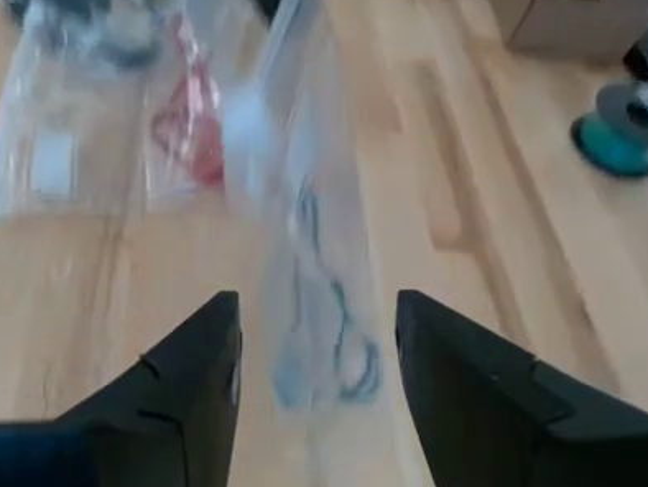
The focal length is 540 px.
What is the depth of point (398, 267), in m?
0.312
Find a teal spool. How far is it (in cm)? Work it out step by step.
Pixel: (612, 152)
Edges: (601, 168), (623, 133)
Size in pixels = √((623 - 601)² + (168 - 133)²) = 41 px
Real size ≈ 2.8 cm
Depth = focal length × real size / size in pixels = 540 × 2.8 / 41 = 36.9 cm
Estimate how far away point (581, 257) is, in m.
0.338
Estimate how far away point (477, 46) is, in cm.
45.4
